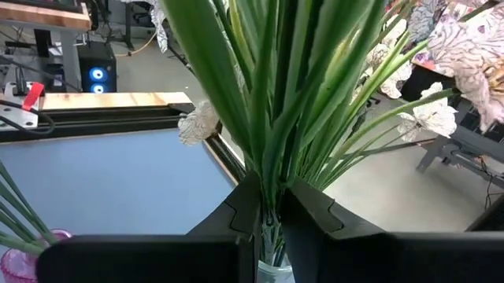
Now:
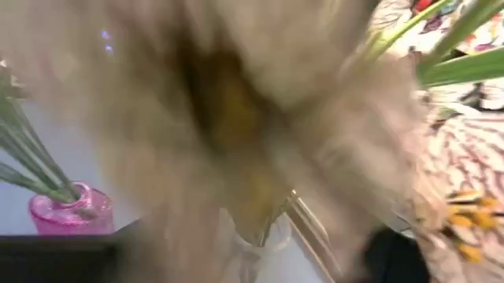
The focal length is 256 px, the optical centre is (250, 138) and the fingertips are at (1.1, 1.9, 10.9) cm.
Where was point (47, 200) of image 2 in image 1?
[21, 254]
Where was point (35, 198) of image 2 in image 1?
[8, 253]
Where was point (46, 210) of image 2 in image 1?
[20, 265]
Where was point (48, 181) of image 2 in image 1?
[23, 234]
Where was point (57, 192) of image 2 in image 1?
[32, 245]
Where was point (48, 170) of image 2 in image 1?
[23, 220]
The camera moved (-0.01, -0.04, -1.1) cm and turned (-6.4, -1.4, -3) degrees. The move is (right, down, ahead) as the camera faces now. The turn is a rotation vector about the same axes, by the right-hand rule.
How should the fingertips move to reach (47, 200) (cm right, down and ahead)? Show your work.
In image 1: (21, 254)
Lens distortion: small
Corrected for the turn = (21, 254) rotated by (6.4, 1.4, 3) degrees = (36, 208)
Shift in x = 36 - 47 = -11 px
Pixels from centre = 36 - 250 = -214 px
Depth = (focal length · move right - pixels from centre · move ahead) / shift = (256 · (-0.01) - (-214) · (-1.1)) / (-11) = (-2.56 - 235.4) / (-11) = -237.96 / (-11) = 21.6 cm
Right of the camera ≈ -17.4 cm
Down from the camera ≈ 5.3 cm
From the fingertips = (right, down, depth) - fingertips = (-17.4, 5.3, 21.6) - (1.1, 1.9, 10.9) = (-18.5, 3.4, 10.7) cm
If I closed now, would that point be between the fingertips? no
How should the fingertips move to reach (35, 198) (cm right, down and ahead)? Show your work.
In image 1: (8, 253)
Lens distortion: small, but the point shifts too little to triangulate reliably
Depth ≈ 22.8 cm
Right of the camera ≈ -19.5 cm
Down from the camera ≈ 5.4 cm
From the fingertips = (right, down, depth) - fingertips = (-19.5, 5.4, 22.8) - (1.1, 1.9, 10.9) = (-20.6, 3.5, 11.9) cm
If I closed now, would that point be between the fingertips? no
